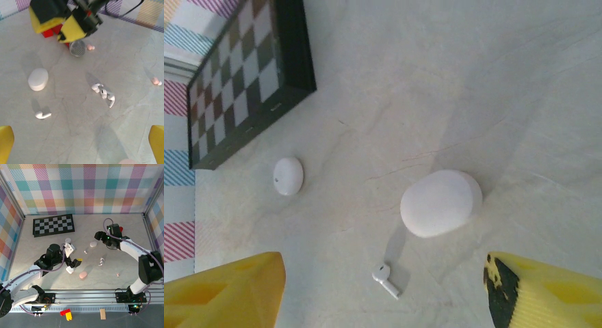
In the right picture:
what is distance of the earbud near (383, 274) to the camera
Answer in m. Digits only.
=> 0.235
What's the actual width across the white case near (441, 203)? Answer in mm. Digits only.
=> 41
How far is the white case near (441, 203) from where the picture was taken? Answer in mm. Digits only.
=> 182
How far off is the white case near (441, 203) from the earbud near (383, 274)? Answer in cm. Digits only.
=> 9.6
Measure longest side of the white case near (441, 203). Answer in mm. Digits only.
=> 61
